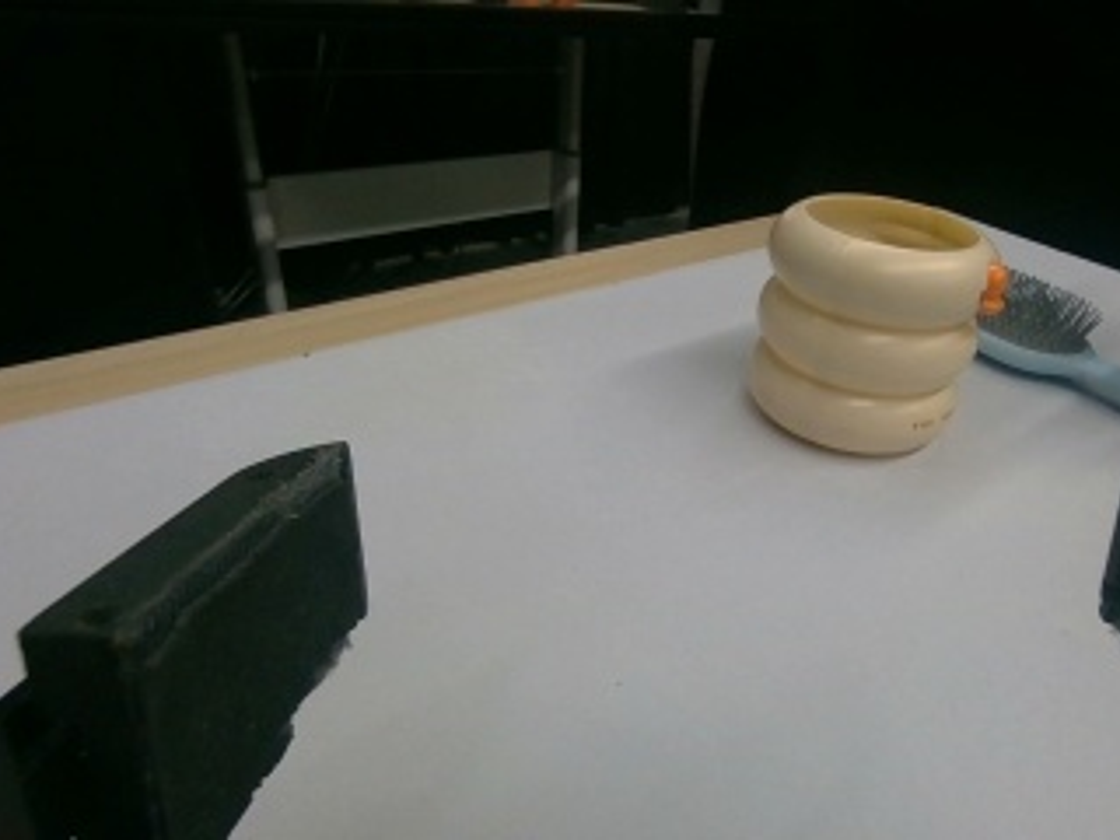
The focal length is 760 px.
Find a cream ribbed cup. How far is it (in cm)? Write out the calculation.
Pixel: (869, 302)
Edges: (760, 300), (975, 348)
Size in the image = sqrt((975 - 760)**2 + (348 - 300)**2) = 220 px
Real size ~ 9.7 cm
Distance from the camera = focal length * real size / size in the image = 760 * 9.7 / 220 = 33.5 cm
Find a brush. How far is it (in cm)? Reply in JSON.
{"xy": [1034, 334], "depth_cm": 44.8}
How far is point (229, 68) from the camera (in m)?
1.320
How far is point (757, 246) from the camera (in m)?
0.648
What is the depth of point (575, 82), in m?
1.753
